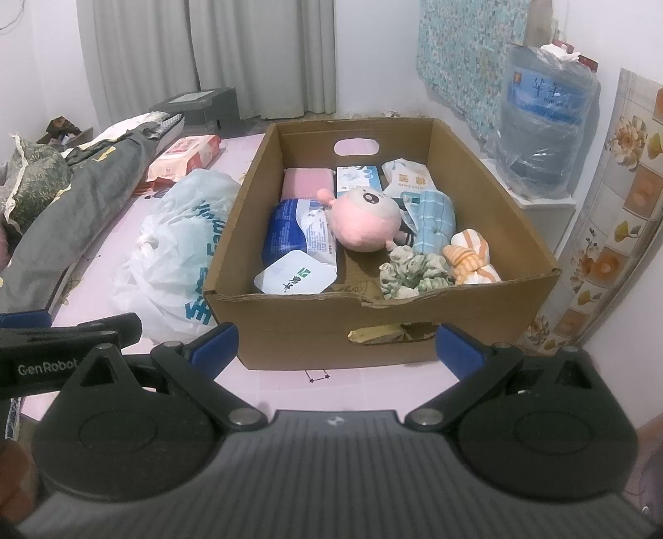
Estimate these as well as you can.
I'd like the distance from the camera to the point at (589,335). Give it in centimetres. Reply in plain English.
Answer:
The distance between the lens and the point at (589,335) is 60.7 cm.
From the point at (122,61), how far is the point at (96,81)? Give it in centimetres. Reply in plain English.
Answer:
Measured point to point, the point at (122,61) and the point at (96,81) are 29.2 cm apart.
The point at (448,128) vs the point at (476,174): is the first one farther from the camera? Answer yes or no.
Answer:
yes
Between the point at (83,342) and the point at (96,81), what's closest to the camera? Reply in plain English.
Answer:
Of the point at (83,342) and the point at (96,81), the shallower in depth is the point at (83,342).
